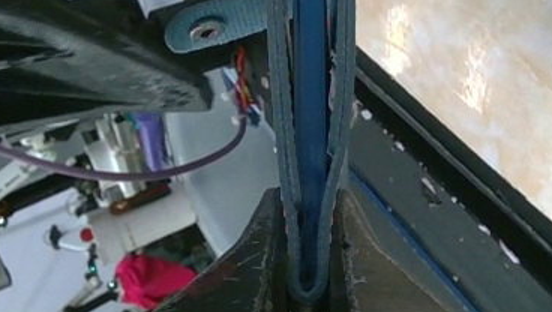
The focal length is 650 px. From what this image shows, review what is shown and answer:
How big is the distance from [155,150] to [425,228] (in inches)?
29.77

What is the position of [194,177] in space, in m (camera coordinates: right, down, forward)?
(-0.116, 0.030, 0.965)

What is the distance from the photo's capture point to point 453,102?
31.2cm

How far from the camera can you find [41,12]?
0.482 feet

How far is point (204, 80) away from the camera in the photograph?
0.163 metres

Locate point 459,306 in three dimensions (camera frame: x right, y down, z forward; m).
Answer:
(0.106, 0.087, 0.373)

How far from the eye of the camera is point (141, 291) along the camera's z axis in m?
2.980

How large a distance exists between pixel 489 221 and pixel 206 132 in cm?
51.2

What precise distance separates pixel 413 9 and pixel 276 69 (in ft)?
0.694

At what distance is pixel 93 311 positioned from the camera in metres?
3.231

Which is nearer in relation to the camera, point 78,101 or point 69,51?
point 69,51

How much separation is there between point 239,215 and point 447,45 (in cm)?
53.3

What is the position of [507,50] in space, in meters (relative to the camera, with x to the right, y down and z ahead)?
(0.097, -0.044, 0.260)

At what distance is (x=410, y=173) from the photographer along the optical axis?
0.378m

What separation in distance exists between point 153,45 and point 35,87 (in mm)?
41

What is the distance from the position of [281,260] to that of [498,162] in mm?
223

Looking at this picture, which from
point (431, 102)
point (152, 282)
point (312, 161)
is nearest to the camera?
point (312, 161)

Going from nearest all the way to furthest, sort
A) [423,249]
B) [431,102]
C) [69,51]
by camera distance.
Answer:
[69,51]
[431,102]
[423,249]

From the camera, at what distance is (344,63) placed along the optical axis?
115mm

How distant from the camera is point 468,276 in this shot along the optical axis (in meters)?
0.360

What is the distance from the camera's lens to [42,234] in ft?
12.737

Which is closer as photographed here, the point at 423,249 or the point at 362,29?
the point at 362,29
